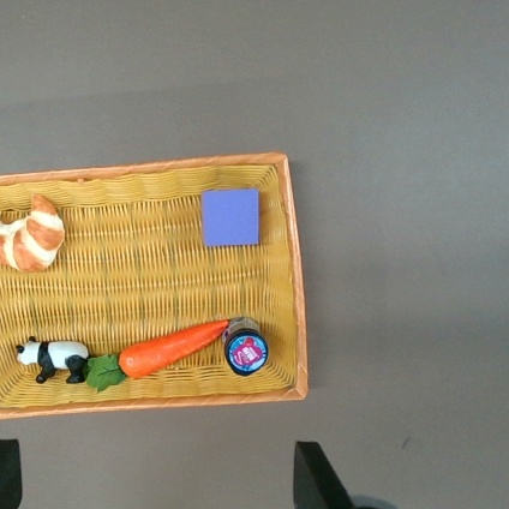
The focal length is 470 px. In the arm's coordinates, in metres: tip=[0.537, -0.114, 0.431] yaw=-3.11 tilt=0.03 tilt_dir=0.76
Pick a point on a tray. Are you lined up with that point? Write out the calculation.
Tray: at (135, 264)
Where the gripper would land: (186, 306)
Gap right in the image ≈ -0.063 m
Gap up in the image ≈ 0.053 m
Image right, in the arm's axes = (cos(yaw), sin(yaw)) = (cos(-3.11), sin(-3.11)) = (-1.000, -0.032)
Image up, in the arm's axes = (-sin(yaw), cos(yaw)) = (0.032, -1.000)
Move = gap right · image right + gap up · image up = -0.063 · (-1.000, -0.032) + 0.053 · (0.032, -1.000) = (0.065, -0.051) m
Goal = tip + move = (0.537, -0.114) + (0.065, -0.051) = (0.602, -0.165) m
Distance to move = √(0.065² + (-0.051)²) = 0.083 m
Lined up (within 0.02 m)? 0.083 ≥ 0.02, so no
